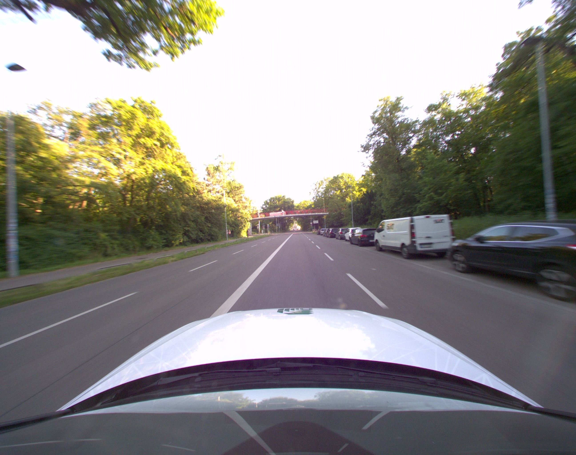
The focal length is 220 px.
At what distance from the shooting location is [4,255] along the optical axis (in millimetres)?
9505

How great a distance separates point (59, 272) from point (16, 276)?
129 centimetres

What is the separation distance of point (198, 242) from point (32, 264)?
17842mm

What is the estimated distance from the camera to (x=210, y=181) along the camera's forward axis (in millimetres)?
36109

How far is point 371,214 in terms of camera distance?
110 ft

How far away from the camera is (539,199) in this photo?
14.7m

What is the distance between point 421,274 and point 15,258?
16.7 metres

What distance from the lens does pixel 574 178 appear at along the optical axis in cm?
1114

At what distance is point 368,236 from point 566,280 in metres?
12.4

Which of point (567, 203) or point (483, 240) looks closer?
point (483, 240)

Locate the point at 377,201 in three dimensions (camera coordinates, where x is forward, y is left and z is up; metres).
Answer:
(28.71, -11.44, 3.20)

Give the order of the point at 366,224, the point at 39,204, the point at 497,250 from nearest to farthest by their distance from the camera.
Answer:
the point at 497,250
the point at 39,204
the point at 366,224

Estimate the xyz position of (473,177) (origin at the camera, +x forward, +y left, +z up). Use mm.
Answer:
(22651, -19094, 5053)

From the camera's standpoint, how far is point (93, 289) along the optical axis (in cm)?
677

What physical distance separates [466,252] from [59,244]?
59.9 feet

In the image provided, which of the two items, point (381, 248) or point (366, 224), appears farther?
point (366, 224)

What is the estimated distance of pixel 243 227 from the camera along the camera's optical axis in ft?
158

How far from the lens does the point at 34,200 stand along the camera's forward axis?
1157cm

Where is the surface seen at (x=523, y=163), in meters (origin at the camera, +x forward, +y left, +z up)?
(11.53, -12.39, 3.32)

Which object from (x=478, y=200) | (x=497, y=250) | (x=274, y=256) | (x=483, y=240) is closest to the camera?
(x=497, y=250)

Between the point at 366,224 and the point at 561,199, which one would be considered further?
the point at 366,224

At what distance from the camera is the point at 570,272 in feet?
13.6

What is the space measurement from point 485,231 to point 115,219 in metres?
19.8
